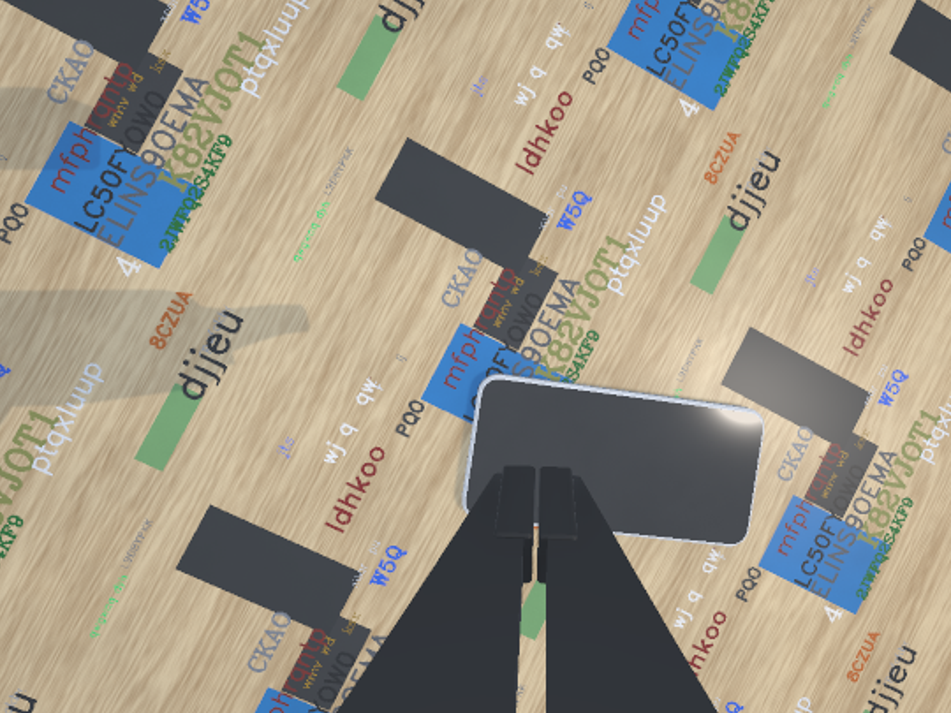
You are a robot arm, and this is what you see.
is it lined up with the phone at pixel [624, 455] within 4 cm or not No.
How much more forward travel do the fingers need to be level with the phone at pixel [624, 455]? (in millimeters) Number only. 130
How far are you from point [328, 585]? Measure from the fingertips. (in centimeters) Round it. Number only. 20
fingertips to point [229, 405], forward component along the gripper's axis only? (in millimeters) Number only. 121
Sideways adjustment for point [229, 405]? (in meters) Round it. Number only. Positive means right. -0.15
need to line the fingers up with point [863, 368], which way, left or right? right
